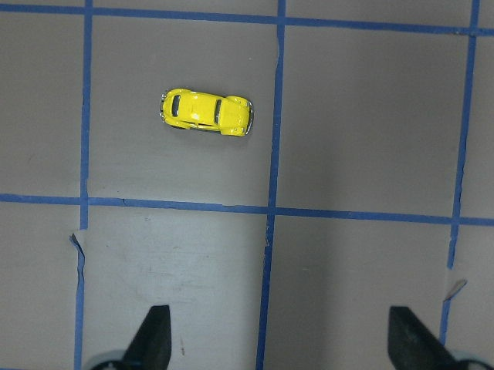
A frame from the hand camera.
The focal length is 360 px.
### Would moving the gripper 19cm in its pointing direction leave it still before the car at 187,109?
yep

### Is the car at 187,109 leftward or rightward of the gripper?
left

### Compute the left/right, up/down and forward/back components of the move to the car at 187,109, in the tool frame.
left: 8.6cm / up: 12.0cm / forward: 28.1cm

